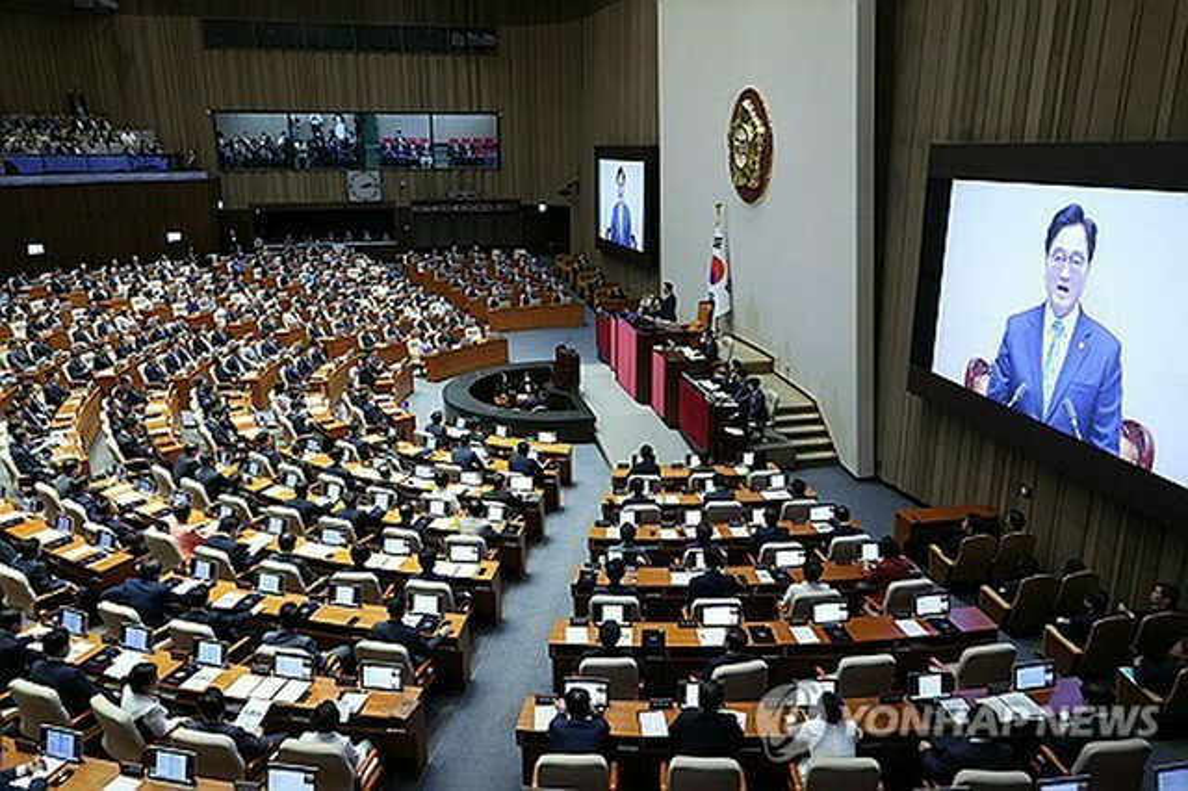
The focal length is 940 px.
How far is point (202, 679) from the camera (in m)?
7.789
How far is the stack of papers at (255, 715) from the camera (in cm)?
730.1
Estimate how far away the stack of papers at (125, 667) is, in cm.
803.9
